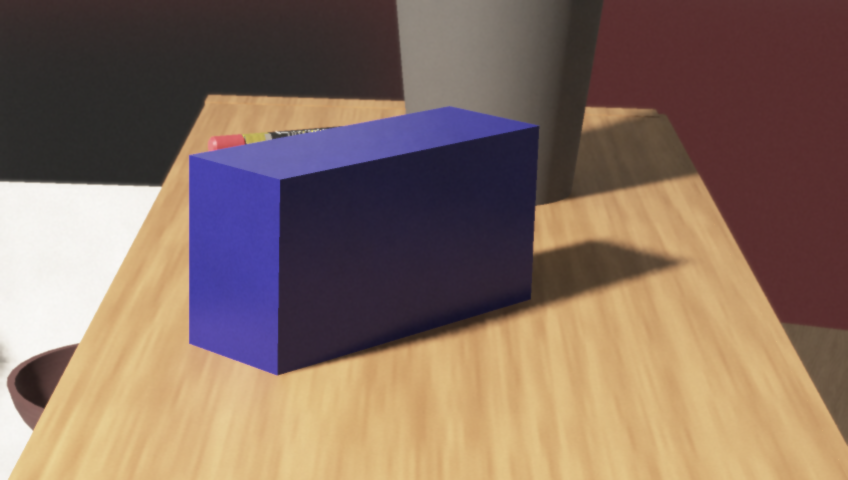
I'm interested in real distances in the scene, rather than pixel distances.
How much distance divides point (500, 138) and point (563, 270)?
2.81 inches

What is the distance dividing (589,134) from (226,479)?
392 millimetres

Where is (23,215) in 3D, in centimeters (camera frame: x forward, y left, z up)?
(85.0, 16.8, 1.0)

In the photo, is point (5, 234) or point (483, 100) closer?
point (483, 100)

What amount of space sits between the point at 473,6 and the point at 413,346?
165 mm

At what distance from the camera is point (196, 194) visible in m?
0.534

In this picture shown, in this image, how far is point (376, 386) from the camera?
519mm

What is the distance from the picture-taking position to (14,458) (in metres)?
0.763

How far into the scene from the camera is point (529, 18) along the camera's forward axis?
67.6 cm

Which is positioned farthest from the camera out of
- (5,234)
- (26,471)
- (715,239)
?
(5,234)

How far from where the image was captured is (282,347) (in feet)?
1.718

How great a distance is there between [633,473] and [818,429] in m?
0.059

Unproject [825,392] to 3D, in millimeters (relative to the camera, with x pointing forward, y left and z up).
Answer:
(4566, -903, -343)

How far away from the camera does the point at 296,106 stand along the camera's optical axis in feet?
2.800

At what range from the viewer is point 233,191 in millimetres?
524

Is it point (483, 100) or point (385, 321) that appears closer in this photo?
point (385, 321)

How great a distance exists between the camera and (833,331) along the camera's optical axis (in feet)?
16.420
